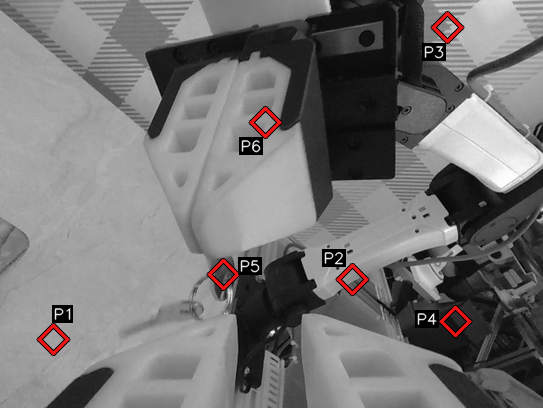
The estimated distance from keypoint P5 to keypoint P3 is 57.7 centimeters.
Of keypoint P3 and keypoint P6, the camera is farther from keypoint P3.
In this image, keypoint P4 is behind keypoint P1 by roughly 253.0 centimeters.
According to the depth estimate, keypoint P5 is 55.7 centimeters from the camera.
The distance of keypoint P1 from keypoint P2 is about 34.3 centimeters.
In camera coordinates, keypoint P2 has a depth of 43.2 centimeters.
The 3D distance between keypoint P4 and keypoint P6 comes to 337.6 centimeters.
